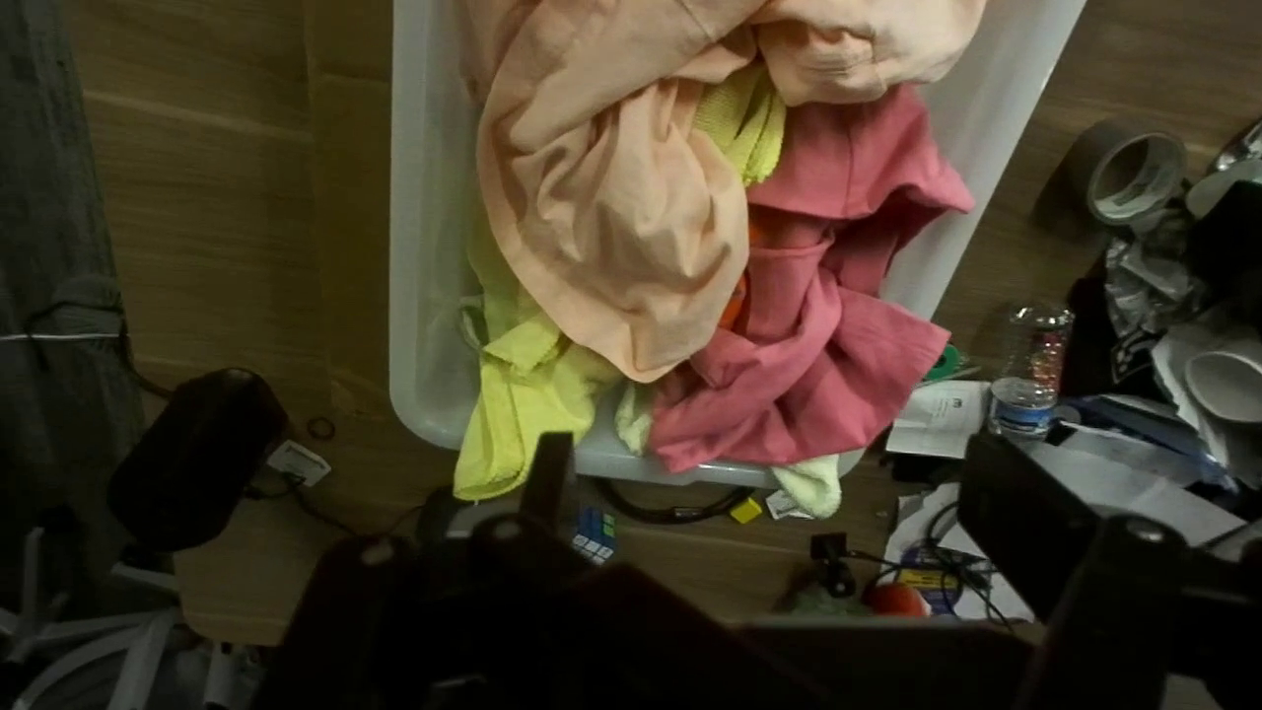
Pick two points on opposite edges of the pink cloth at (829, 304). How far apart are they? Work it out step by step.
Actual span ≈ 20.1 cm
Edges: (756, 463), (922, 105)
Span in pixels = √((922 − 756)² + (463 − 105)²) = 395 px
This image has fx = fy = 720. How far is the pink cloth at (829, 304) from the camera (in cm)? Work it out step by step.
Depth = focal length × actual span ÷ span in pixels = 720 × 20.1 ÷ 395 = 36.6 cm
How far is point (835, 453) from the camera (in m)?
0.384
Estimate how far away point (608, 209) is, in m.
0.322
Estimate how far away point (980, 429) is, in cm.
84.0
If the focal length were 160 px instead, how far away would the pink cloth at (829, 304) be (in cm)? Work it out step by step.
Depth = focal length × actual span ÷ span in pixels = 160 × 20.1 ÷ 395 = 8.1 cm
